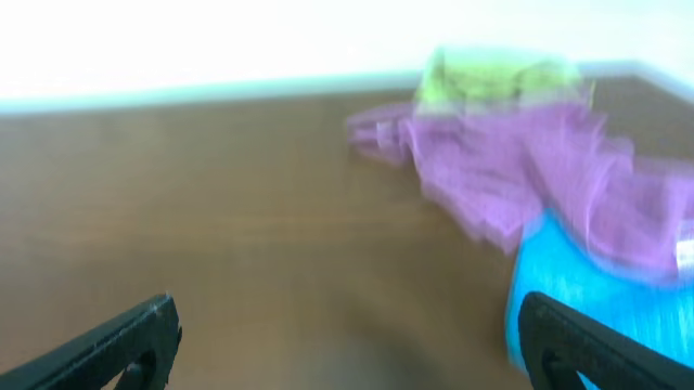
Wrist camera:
Query: How far is the surface at (679, 216) from the surface at (175, 249) in millimetres? Digits only.
Result: 430
Query: The surface at (396, 365) is less than 100 mm from camera, true?
Result: no
Query: Camera distance of the surface at (64, 335) in millimetres? Digits only.
Result: 271
Query: Estimate the real-world distance between the surface at (347, 260) and the surface at (396, 365). (in millimetres) Digits only.
Result: 102
Query: Please report the distance between the lens and the surface at (484, 208). (in millimetres) Digits only.
Result: 335
Query: How far is the surface at (347, 260) from me, looking through this camera in millimetres? Digits only.
Result: 322
Query: Of the surface at (679, 216) and the surface at (175, 249), which has the smaller depth?
Result: surface at (679, 216)
